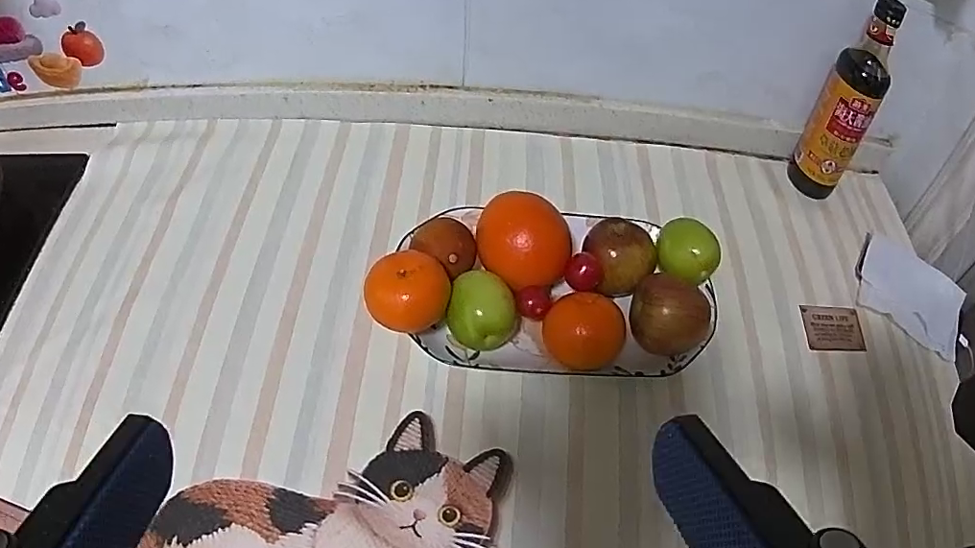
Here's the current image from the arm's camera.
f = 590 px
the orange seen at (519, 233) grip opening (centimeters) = 7.3
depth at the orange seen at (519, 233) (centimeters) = 44.0
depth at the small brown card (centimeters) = 44.8
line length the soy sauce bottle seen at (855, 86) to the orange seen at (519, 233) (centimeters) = 37.8
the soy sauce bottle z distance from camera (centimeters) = 43.5
